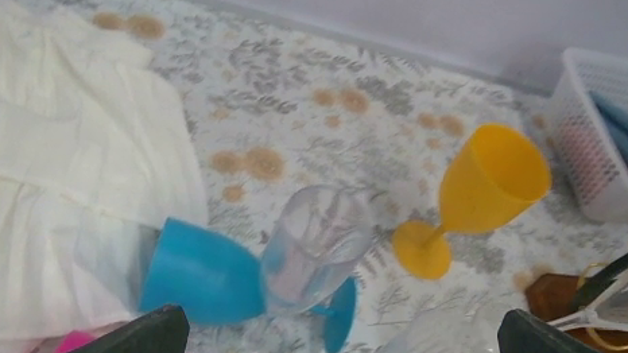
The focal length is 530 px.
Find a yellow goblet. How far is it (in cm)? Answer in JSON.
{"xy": [497, 193], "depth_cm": 43.7}
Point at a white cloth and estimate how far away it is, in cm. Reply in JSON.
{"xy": [57, 159], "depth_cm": 42.6}
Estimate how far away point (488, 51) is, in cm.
80.1
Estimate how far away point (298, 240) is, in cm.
28.7
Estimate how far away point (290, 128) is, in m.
0.61
